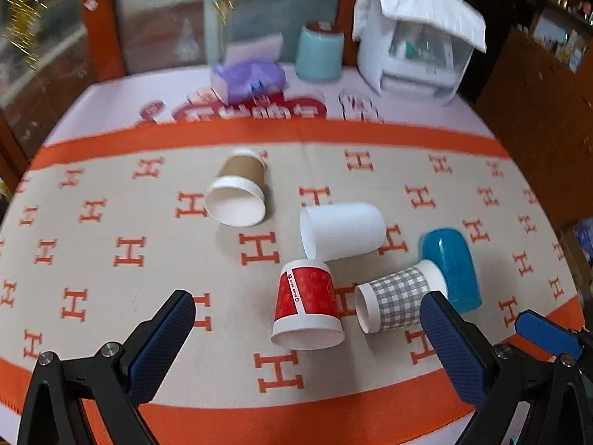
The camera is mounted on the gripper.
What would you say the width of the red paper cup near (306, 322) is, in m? About 0.055 meters.
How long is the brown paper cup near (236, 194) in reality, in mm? About 103 millimeters.
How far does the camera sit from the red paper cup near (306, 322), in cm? About 21.7 centimeters.
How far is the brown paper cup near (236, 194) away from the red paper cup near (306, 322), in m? About 0.169 meters.
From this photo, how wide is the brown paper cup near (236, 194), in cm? About 6.3 centimeters.
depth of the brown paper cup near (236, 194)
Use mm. About 308 millimeters.
